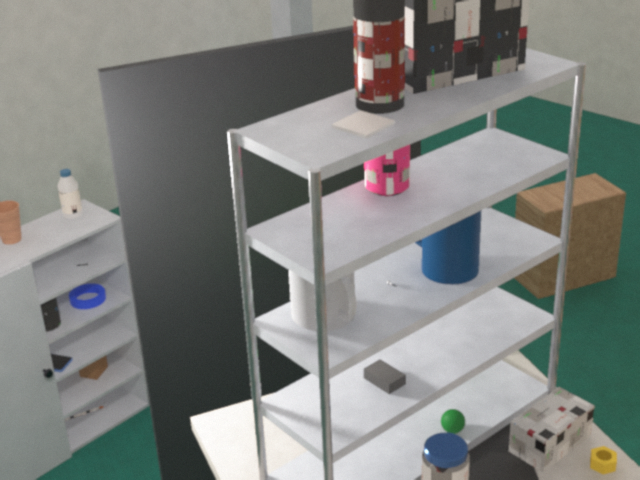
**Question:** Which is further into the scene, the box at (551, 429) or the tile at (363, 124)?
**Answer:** The box, it's more distant.

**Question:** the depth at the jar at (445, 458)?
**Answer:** The depth is 4.6 ft.

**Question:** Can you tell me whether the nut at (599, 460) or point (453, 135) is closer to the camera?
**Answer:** The nut at (599, 460) is closest.

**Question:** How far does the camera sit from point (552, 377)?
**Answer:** The depth is 5.6 ft.

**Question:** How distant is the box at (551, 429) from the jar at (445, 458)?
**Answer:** Around 0.8 ft, point to point.

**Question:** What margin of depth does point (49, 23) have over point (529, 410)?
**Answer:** 7.5 ft.

